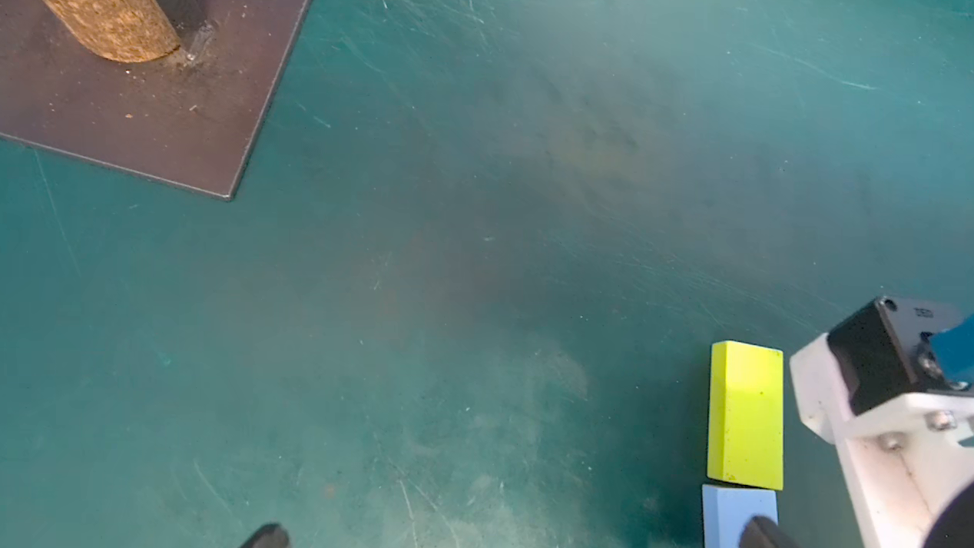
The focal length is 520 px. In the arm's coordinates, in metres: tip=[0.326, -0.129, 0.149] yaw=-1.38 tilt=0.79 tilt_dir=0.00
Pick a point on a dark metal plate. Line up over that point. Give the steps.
Dark metal plate: at (106, 72)
Where the gripper would land: (457, 450)
Error right in the image ≈ -0.167 m
Error up in the image ≈ 0.157 m
Image right, in the arm's axes = (cos(yaw), sin(yaw)) = (cos(-1.38), sin(-1.38)) = (0.190, -0.982)
Image up, in the arm's axes = (-sin(yaw), cos(yaw)) = (0.982, 0.190)
Move = error right * image right + error up * image up = -0.167 * (0.190, -0.982) + 0.157 * (0.982, 0.190) = (0.122, 0.194) m
New position = tip + move = (0.326, -0.129) + (0.122, 0.194) = (0.448, 0.065) m
Length of the move = sqrt(0.122^2 + 0.194^2) = 0.229 m
Lined up before moving (within 0.02 m)? 0.229 >= 0.02, so no
